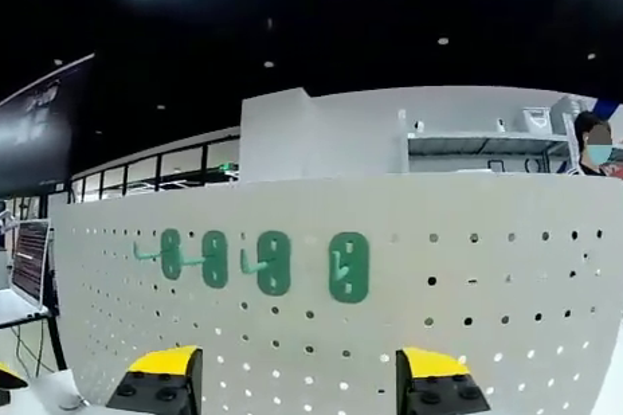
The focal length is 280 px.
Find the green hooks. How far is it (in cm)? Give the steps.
Pixel: (273, 262)
Endpoints: (266, 231), (266, 293)
Size in the image = 293 - 231 = 62 px
True size ≈ 4.4 cm
Distance from the camera = focal length × true size / size in the image = 280 × 4.4 / 62 = 19.9 cm
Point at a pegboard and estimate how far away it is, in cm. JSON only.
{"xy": [480, 332], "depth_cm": 13.8}
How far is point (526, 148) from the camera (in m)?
1.790
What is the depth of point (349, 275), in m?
0.173
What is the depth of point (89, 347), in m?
0.311
